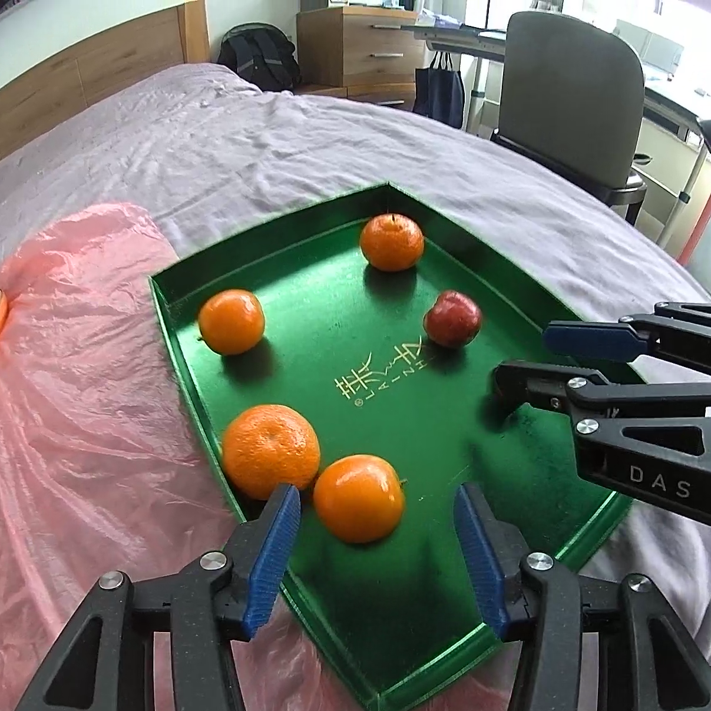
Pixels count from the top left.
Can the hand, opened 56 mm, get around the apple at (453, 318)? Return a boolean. true
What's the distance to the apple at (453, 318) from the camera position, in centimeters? 19.8
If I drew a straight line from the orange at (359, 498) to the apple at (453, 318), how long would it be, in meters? 0.114
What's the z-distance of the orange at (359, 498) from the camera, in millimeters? 140
